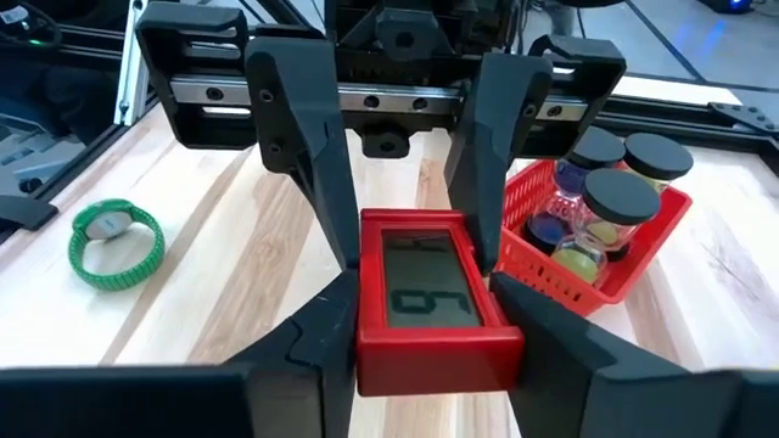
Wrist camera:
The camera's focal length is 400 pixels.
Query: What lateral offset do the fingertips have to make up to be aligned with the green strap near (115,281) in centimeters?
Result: Left: 20.8 centimetres
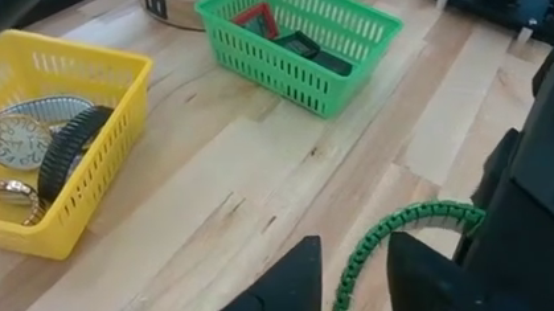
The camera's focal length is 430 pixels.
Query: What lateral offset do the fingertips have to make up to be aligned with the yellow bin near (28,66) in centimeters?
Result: Left: 22.7 centimetres
